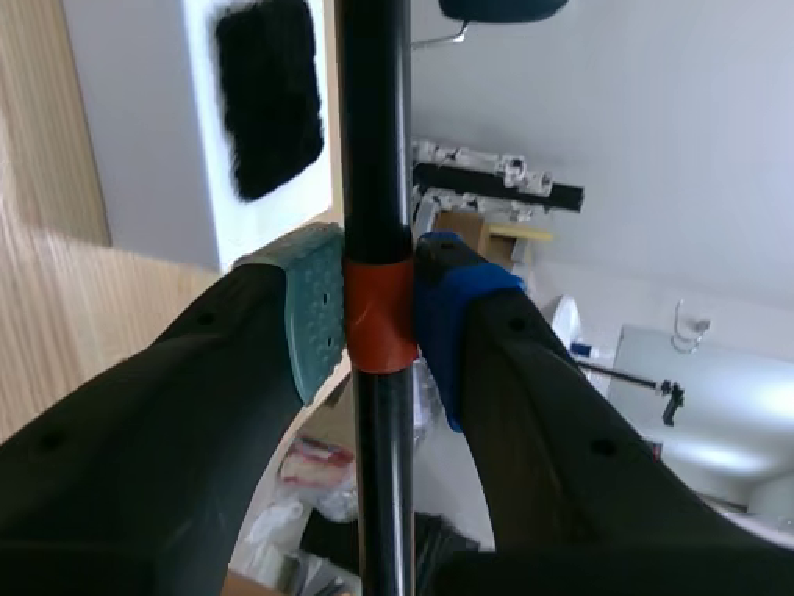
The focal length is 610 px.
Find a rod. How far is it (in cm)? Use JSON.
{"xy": [371, 50], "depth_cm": 10.5}
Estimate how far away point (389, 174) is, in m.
0.113
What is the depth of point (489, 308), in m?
0.095
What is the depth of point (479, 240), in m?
2.372
